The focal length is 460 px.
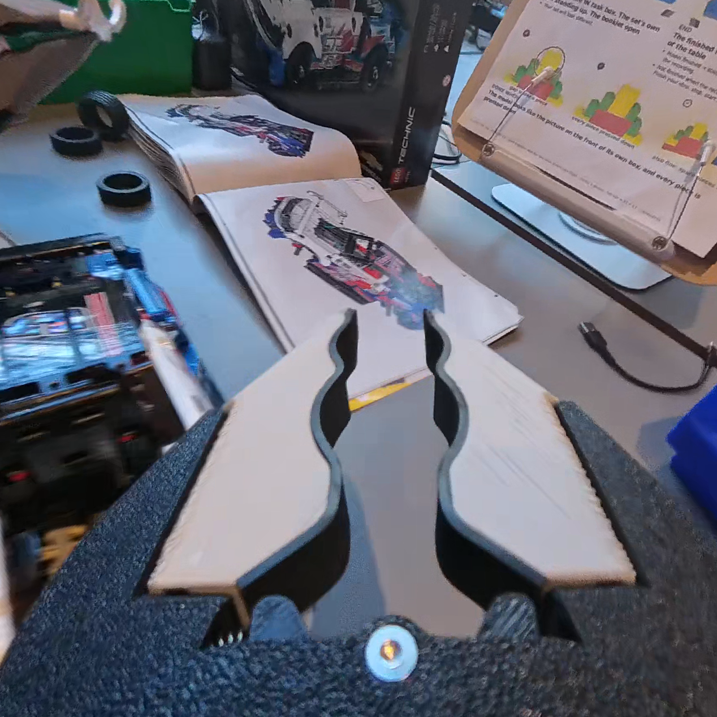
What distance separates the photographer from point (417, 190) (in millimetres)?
542

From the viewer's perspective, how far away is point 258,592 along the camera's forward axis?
0.064 metres

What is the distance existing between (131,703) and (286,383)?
62mm

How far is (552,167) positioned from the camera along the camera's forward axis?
0.434 m

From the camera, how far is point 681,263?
1.245ft

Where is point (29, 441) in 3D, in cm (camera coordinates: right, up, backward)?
(-10.6, -2.7, -15.9)

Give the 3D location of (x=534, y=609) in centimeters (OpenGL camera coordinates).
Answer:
(2.5, -3.5, -6.1)

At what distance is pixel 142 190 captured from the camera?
0.430 metres

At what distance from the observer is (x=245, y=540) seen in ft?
0.228

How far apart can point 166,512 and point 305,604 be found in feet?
0.086

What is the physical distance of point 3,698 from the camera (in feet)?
0.179

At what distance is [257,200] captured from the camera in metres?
0.427

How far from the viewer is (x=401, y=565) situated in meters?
0.237

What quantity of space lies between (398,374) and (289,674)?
0.285m

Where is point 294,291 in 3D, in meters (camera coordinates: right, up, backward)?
(-0.048, 0.054, -0.369)

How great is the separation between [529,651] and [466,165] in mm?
654
